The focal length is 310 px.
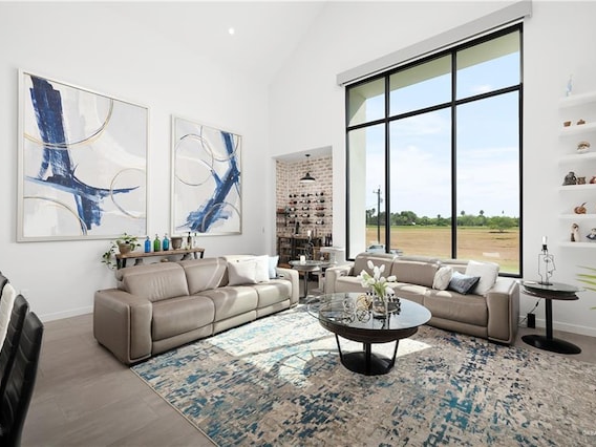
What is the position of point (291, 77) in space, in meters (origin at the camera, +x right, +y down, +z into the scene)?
(-0.14, -3.24, 6.81)

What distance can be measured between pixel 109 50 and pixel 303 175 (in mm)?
4375

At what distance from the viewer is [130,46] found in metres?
4.91

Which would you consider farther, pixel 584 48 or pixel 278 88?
pixel 278 88

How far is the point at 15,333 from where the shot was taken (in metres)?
1.43

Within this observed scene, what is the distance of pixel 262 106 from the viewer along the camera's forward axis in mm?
7147

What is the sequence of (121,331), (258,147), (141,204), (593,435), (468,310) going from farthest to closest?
(258,147) → (141,204) → (468,310) → (121,331) → (593,435)

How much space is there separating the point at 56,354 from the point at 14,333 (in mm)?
2168

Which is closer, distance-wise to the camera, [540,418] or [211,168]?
[540,418]

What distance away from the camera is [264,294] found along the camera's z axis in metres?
4.14

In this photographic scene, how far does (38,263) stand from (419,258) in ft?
17.1

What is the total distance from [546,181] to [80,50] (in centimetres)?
651

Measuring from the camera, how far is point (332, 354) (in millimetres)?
3050

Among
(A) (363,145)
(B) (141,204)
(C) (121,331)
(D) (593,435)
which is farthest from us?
(A) (363,145)

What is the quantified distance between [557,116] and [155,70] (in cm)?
594

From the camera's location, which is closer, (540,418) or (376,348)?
(540,418)

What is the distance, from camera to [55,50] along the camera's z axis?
418 cm

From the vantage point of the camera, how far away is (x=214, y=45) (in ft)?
19.2

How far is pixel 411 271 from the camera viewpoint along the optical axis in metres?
4.46

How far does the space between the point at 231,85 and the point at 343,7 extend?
2650 mm

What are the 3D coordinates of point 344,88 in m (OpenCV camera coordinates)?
(0.91, -2.61, 5.93)

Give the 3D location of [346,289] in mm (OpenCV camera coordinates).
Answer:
(734, 979, 4579)

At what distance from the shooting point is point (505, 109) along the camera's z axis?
4.24m
